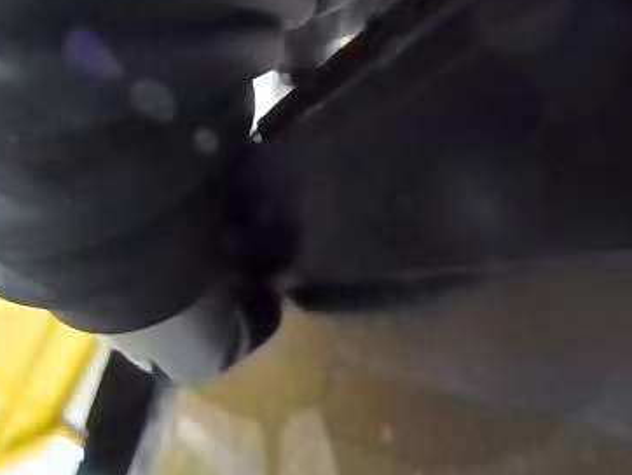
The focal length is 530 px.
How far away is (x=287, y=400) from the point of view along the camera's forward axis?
100 mm

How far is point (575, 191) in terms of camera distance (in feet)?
0.146

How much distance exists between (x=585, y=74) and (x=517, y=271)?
0.019 m

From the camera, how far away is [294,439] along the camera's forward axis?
95 mm

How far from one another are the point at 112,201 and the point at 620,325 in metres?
0.051

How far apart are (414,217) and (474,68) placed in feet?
0.055

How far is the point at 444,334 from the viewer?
0.062 meters

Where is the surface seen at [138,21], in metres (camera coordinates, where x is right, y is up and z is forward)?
(-0.016, 0.019, 0.047)

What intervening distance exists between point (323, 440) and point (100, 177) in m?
0.057

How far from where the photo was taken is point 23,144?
47 mm

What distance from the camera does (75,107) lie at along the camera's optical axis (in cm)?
4.6

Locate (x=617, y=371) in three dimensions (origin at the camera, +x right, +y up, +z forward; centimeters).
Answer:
(2.5, -1.1, 4.3)

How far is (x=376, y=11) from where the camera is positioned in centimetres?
6.9

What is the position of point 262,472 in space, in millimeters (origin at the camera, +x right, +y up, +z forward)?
(-10, -45, 100)

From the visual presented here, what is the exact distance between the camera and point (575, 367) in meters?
0.046

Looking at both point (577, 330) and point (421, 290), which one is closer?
point (577, 330)

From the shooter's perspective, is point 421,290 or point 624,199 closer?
point 624,199

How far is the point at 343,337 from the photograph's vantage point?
3.47 inches

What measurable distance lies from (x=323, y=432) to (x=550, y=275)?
5.4cm

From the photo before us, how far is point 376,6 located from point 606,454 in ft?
0.183
